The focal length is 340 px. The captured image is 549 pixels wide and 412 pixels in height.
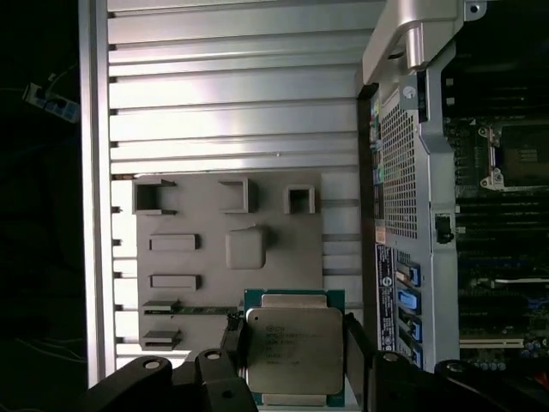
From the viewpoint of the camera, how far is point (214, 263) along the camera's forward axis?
0.398 metres

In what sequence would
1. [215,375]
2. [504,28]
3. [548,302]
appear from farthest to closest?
[548,302] > [504,28] > [215,375]

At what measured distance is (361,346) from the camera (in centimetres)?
12.6

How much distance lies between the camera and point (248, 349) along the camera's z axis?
0.151 metres

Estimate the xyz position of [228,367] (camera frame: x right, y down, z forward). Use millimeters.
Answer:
(-14, 48, 104)

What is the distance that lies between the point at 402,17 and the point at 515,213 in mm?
256

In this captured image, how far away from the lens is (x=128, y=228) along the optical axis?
41.2 cm

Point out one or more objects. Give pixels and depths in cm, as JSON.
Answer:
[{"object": "cpu", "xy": [293, 348], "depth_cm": 14.9}, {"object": "grey holder plate", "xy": [227, 249], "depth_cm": 25.7}]

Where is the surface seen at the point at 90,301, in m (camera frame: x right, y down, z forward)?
(-0.223, 0.109, 0.413)

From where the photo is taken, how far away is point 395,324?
0.369m

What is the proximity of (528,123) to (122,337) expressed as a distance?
0.526 m

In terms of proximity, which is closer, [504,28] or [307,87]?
[504,28]

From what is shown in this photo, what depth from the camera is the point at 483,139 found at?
1.196 feet

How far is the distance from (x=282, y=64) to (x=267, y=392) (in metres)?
0.355

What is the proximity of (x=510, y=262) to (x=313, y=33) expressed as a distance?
33.7 cm

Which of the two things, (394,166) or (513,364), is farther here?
(513,364)

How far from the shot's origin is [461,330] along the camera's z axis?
366 mm

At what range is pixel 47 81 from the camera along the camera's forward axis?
126.4 centimetres
